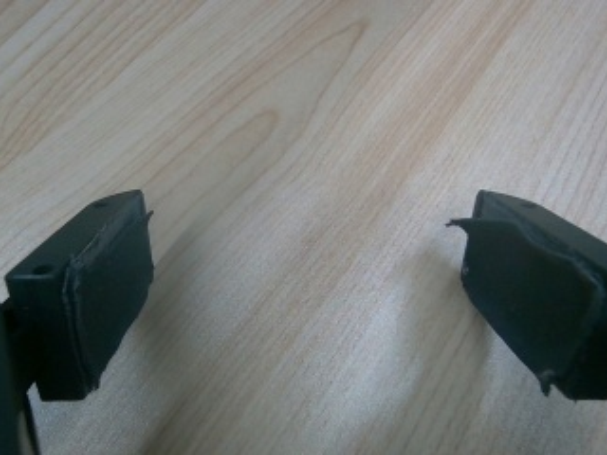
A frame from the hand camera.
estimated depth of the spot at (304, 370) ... 10 cm
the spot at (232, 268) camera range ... 10 cm
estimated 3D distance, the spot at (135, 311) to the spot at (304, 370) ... 4 cm
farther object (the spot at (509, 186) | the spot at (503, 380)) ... the spot at (509, 186)
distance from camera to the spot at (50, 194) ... 11 cm
